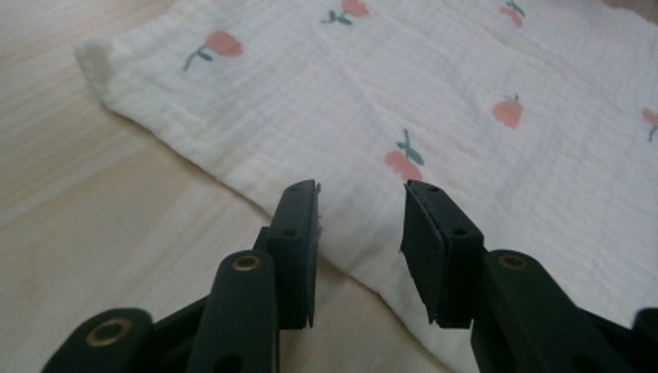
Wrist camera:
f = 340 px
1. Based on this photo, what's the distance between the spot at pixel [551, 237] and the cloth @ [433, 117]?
I get 74 mm.
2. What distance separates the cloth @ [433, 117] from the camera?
That's 160 mm.
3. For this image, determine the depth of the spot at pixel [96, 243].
Around 110 mm.
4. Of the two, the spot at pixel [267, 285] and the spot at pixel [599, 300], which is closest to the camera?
The spot at pixel [267, 285] is the nearer one.
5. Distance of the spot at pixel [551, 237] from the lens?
Roughly 145 mm from the viewpoint.
